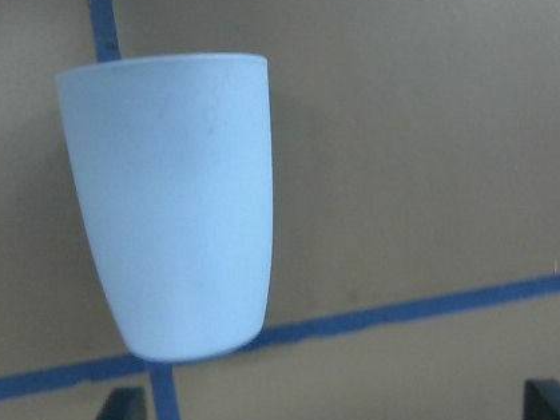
The distance from the camera to the point at (465, 194) comes out to 29.9 centimetres.
Measured in 3D, the distance from the point at (170, 292) to the point at (441, 258) is 14.2 centimetres.
The camera sees the point at (26, 309) at a depth of 26.8 centimetres.
